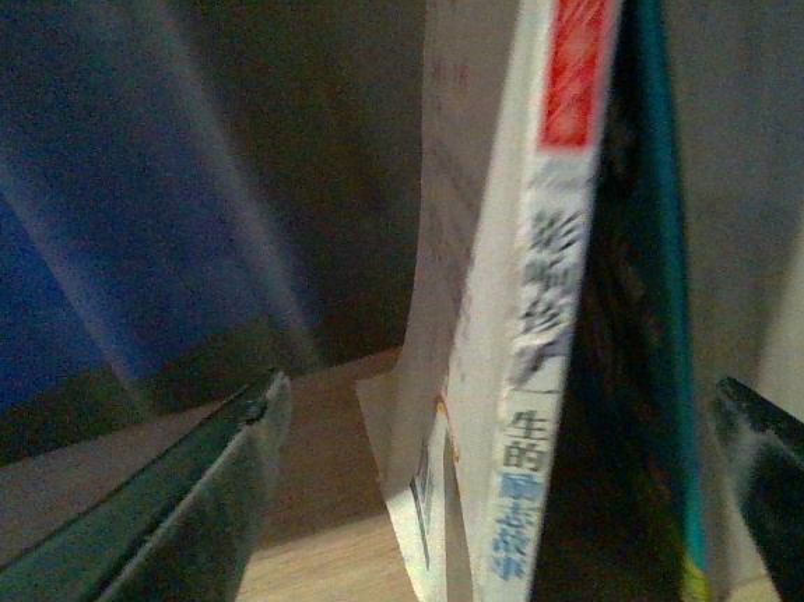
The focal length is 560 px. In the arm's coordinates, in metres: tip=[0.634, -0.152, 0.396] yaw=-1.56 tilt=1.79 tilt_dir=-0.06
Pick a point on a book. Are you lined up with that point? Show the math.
Book: pixel (523, 2)
Spot straight below the gripper: (495, 391)
Gap right in the picture ≈ 0.019 m
Gap up in the picture ≈ -0.009 m (measured parallel to the ground, though from here the point appears above the landing spot)
Picture right, in the arm's axes = (cos(yaw), sin(yaw)) = (cos(-1.56), sin(-1.56)) = (0.011, -1.000)
Picture up, in the arm's axes = (-sin(yaw), cos(yaw)) = (1.000, 0.011)
Move = gap right * picture right + gap up * picture up = 0.019 * (0.011, -1.000) + (-0.009) * (1.000, 0.011) = (-0.009, -0.019) m
Goal = tip + move = (0.634, -0.152) + (-0.009, -0.019) = (0.625, -0.171) m
Distance to move = sqrt((-0.009)^2 + (-0.019)^2) = 0.021 m
Lined up (within 0.02 m)? 0.021 >= 0.02, so no
